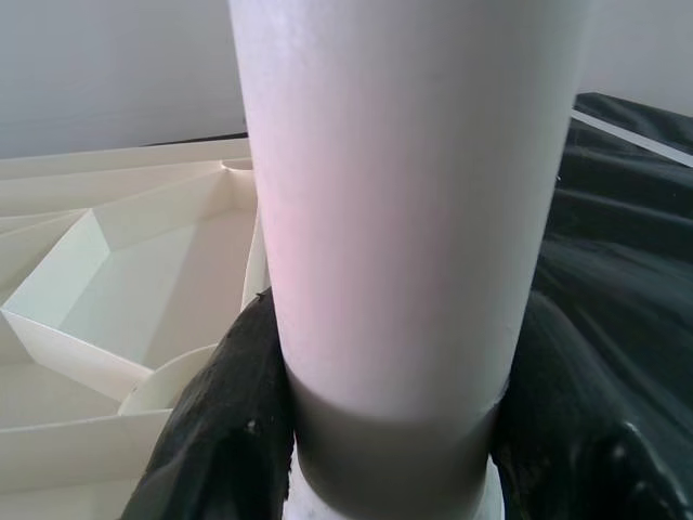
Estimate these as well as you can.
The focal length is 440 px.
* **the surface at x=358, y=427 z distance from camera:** 63 millimeters
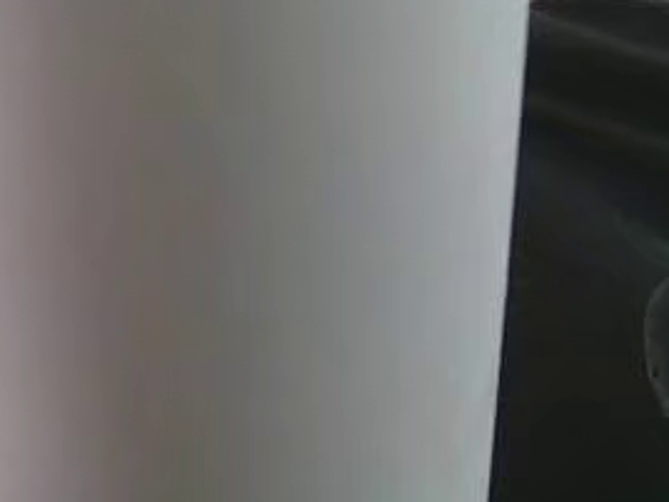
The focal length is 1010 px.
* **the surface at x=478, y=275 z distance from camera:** 68 millimeters
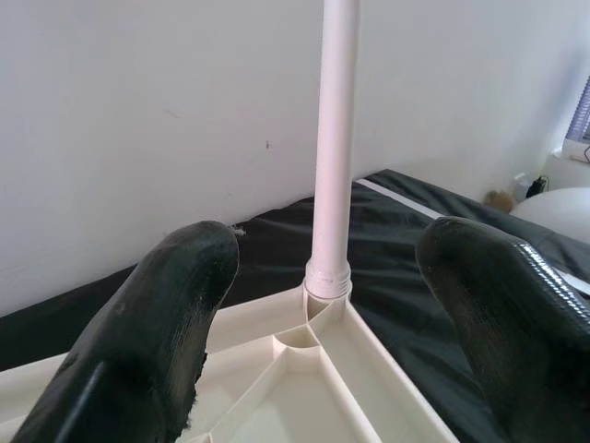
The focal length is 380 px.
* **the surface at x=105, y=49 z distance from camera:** 386 millimeters
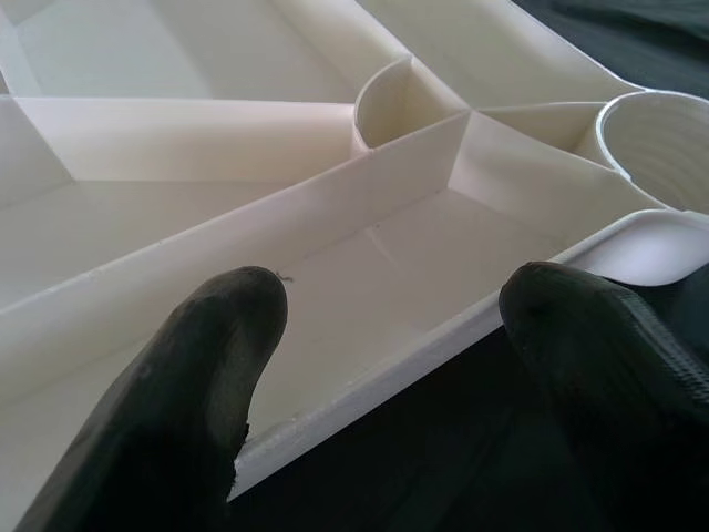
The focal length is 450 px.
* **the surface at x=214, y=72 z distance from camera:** 227 millimeters
